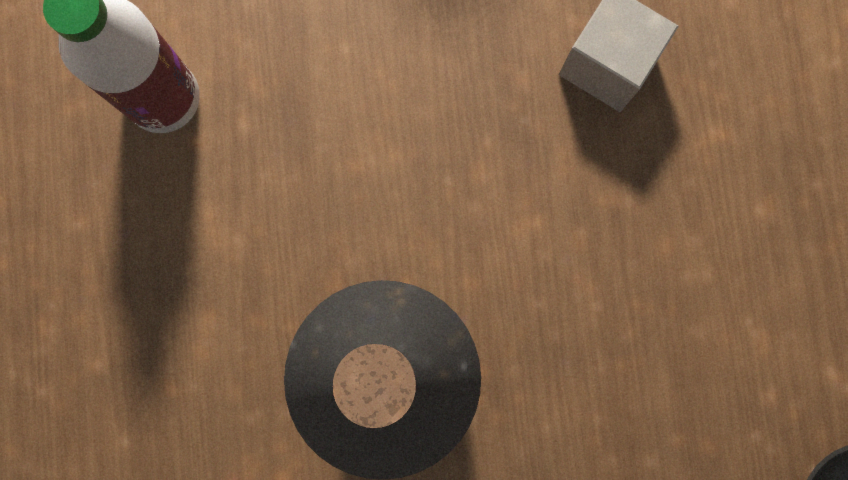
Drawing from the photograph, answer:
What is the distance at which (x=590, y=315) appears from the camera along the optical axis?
0.647 m

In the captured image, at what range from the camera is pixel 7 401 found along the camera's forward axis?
0.638 metres

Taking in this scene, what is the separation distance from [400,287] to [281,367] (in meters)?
0.256

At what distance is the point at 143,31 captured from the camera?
1.763 feet

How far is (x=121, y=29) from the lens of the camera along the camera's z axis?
52.0cm

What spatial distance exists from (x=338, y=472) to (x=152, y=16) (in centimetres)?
35.3

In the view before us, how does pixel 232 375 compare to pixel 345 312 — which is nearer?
pixel 345 312

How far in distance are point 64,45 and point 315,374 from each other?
26.9 centimetres

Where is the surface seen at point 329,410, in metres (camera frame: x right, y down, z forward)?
(-0.038, 0.068, 0.370)

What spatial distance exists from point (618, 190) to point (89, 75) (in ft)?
1.179

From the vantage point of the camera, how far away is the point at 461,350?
0.399 m

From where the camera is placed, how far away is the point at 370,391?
0.333m

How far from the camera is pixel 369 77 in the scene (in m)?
0.666

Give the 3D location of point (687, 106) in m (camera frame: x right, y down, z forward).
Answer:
(0.190, -0.096, 0.665)

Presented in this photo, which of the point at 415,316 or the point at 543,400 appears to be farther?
the point at 543,400

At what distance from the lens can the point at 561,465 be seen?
63.5cm

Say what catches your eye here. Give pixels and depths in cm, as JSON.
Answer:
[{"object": "bottle", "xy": [124, 61], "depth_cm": 53.0}]

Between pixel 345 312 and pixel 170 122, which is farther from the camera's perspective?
pixel 170 122
